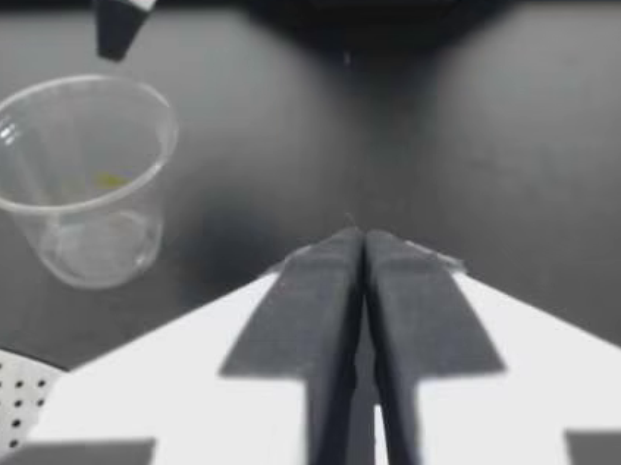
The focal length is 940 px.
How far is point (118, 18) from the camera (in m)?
0.408
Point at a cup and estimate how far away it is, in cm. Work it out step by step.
Position in the image: (71, 154)
Edge pixels: (18, 92), (160, 240)
Span in the image = sqrt((160 - 18)^2 + (240 - 92)^2) = 205 px
Real span: about 9.6 cm
Distance from the camera = focal length * real span / span in the image = 940 * 9.6 / 205 = 44.0 cm
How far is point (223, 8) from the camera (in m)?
0.609
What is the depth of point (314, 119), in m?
0.531
